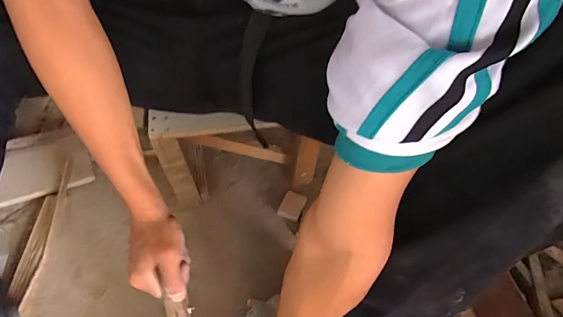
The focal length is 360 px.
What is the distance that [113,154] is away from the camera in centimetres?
39.1

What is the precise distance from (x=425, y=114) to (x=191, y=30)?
31.6 centimetres

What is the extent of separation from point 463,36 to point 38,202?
30.34 inches

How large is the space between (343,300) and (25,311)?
0.52 m

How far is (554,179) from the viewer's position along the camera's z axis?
9.03 inches

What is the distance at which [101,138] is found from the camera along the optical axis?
0.38 meters

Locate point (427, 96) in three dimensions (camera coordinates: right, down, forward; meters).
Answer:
(0.082, -0.035, 0.200)

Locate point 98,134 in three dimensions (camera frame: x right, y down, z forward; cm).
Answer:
(-19.6, -2.6, 38.0)

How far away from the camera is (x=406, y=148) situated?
234 millimetres

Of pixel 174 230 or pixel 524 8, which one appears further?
pixel 174 230

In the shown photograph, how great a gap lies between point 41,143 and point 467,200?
30.67 inches

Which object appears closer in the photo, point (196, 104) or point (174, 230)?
point (174, 230)

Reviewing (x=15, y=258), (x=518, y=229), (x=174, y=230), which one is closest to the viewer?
(x=518, y=229)

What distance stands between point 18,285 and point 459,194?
26.11 inches

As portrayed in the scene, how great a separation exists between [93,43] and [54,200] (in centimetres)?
42.4

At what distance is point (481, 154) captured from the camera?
0.27m

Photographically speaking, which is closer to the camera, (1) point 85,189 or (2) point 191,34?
(2) point 191,34

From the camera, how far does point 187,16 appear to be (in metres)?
0.42

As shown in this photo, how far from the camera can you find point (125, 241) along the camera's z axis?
0.67 m

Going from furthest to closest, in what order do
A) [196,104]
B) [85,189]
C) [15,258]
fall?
[85,189]
[15,258]
[196,104]

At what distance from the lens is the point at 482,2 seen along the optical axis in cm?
17.1

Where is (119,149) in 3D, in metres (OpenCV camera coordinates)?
(-0.180, -0.010, 0.394)

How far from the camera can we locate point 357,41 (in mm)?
214
